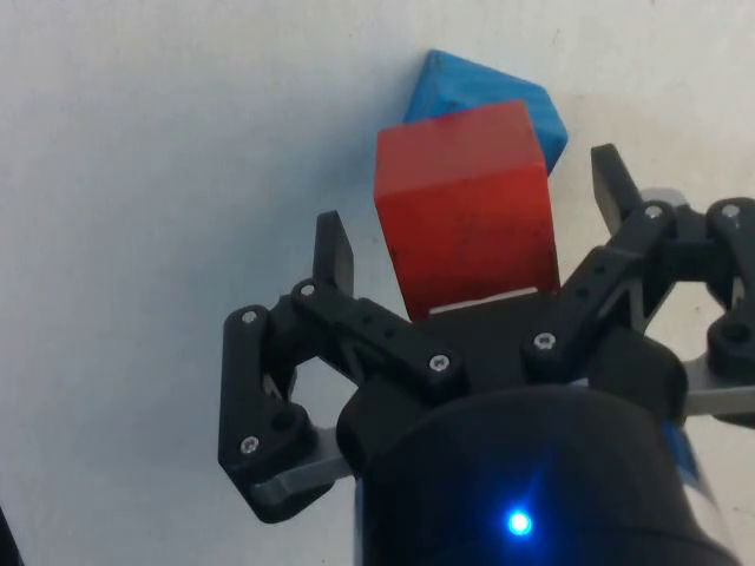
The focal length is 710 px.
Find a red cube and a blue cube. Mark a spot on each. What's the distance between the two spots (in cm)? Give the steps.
Red cube: pixel (463, 201), depth ≈ 20.5 cm
Blue cube: pixel (452, 85), depth ≈ 25.0 cm
Difference across the image ≈ 4.6 cm
Depth difference = 25.0 - 20.5 = 4.5 cm
Distance = sqrt(difference across the image^2 + depth difference^2) = sqrt(4.6^2 + 4.5^2) = 6.4 cm
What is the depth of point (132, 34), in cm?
28.1
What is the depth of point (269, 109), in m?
0.296
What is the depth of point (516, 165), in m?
0.200
